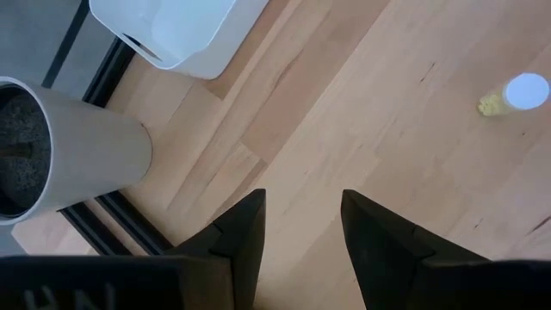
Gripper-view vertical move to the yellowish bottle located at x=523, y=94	up
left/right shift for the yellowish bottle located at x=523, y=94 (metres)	right by 0.172
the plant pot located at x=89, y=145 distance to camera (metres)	0.269
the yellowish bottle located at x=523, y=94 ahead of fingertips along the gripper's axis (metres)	0.114
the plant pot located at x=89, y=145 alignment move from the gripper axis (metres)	left by 0.195; down by 0.025
